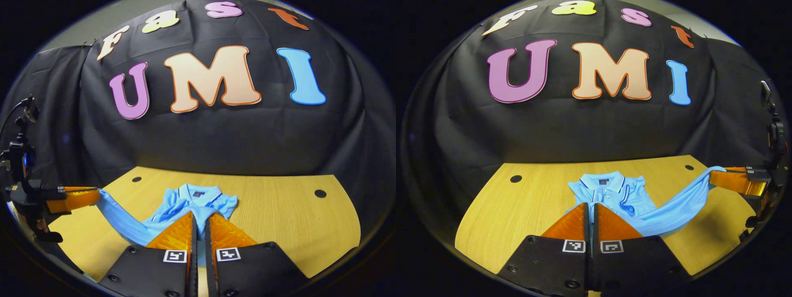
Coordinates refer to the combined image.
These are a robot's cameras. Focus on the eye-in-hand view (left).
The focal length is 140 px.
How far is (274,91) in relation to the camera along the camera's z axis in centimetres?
39.9

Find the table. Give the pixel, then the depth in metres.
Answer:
(288, 222), 0.266 metres

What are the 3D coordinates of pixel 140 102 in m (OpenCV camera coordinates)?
(-0.254, -0.234, 0.542)

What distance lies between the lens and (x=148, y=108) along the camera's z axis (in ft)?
1.802

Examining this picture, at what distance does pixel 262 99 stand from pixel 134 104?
54.1 cm

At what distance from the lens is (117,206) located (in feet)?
0.575

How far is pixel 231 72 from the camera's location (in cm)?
42.5

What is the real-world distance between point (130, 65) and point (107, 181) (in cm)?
85.6

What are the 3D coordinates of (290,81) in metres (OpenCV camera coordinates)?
(0.341, -0.289, 0.362)

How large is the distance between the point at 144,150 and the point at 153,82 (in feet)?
1.267

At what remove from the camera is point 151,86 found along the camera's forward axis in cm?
52.2

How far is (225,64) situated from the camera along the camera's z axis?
0.419 meters

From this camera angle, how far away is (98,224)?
32.9cm

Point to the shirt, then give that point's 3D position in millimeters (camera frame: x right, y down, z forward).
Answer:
[182,201], at (-53, 200, 426)

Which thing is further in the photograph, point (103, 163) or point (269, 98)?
point (103, 163)

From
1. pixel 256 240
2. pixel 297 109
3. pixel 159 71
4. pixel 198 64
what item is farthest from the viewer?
pixel 159 71

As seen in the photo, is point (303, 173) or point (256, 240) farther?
point (303, 173)

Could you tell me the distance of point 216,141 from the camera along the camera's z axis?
21.23 inches

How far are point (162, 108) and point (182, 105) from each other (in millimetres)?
93
